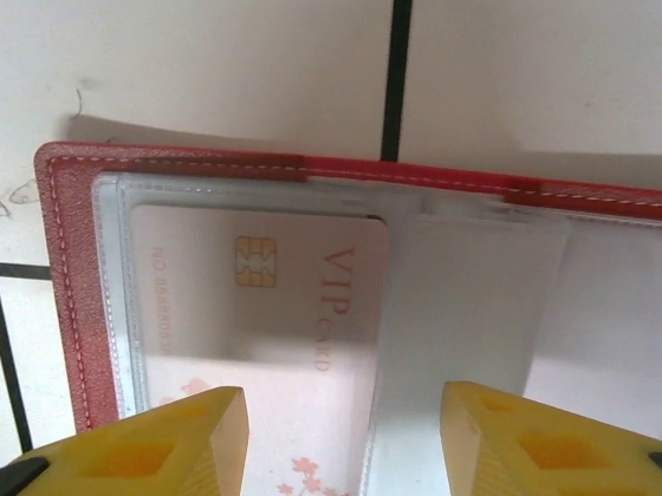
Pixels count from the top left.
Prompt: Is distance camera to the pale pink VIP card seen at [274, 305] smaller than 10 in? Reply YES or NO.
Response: YES

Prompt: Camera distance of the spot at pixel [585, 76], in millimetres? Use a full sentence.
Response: The estimated depth of the spot at pixel [585, 76] from the camera is 92 mm.

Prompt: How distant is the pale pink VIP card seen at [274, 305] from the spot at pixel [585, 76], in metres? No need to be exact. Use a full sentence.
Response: As the crow flies, the spot at pixel [585, 76] to the pale pink VIP card seen at [274, 305] is 0.08 m.

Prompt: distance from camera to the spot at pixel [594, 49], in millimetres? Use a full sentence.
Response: From the lens, the spot at pixel [594, 49] is about 90 mm away.

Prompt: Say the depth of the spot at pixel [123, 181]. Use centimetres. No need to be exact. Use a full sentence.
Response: In camera coordinates, the spot at pixel [123, 181] has a depth of 10 cm.

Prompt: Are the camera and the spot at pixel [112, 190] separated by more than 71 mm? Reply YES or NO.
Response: YES

